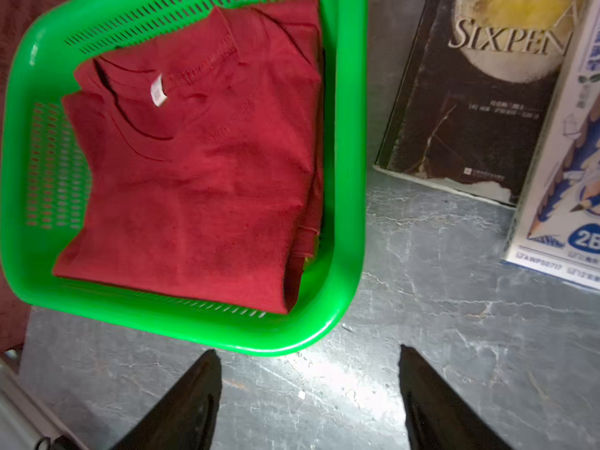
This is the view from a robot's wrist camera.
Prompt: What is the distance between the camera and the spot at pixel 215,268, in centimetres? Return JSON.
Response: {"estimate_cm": 19.6}

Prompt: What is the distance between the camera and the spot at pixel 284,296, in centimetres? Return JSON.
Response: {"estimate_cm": 17.1}

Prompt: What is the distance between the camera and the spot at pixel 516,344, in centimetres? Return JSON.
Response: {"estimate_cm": 18.6}

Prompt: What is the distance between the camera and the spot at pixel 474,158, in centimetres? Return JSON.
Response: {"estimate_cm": 18.3}

